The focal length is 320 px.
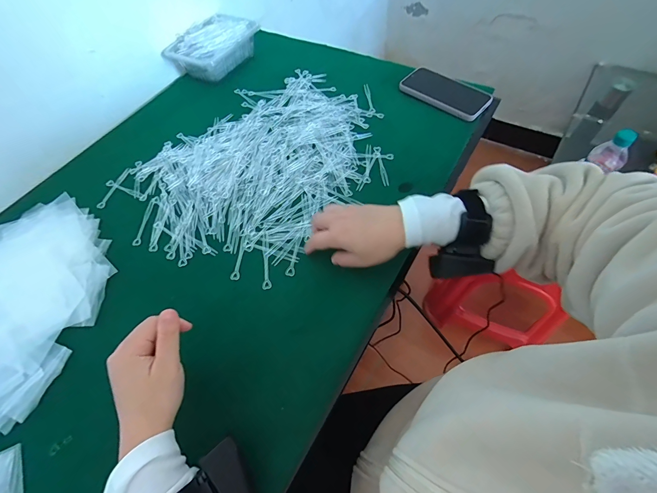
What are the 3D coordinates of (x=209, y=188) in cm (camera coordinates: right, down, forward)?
(-18.7, -9.2, 51.0)

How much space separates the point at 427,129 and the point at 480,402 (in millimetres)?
434

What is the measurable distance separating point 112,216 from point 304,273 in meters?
0.321

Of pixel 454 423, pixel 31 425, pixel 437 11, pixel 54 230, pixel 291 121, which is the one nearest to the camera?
pixel 454 423

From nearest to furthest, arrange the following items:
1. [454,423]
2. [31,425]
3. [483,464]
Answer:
[483,464], [454,423], [31,425]

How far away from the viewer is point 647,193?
0.918 feet

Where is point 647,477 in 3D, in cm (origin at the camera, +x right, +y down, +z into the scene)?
(11.6, 8.4, 11.7)

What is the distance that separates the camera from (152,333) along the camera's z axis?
0.314 m

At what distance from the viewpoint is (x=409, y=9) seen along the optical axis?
51.33 inches

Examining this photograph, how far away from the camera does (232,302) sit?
416mm

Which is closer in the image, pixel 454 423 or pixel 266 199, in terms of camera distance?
pixel 454 423

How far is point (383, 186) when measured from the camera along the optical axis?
498 millimetres

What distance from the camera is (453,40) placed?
1.364 meters

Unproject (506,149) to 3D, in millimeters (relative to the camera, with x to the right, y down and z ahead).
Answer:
(849, -461, 1537)

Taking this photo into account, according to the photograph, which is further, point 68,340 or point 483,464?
point 68,340

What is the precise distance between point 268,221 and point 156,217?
0.175 metres

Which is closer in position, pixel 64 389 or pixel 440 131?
pixel 64 389

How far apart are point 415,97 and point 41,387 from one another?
691 millimetres

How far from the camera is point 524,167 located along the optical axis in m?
1.546

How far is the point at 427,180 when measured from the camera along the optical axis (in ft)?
1.607

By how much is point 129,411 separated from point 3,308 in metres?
0.285

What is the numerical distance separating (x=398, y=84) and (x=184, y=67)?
43.6 cm

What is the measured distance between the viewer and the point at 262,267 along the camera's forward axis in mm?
440
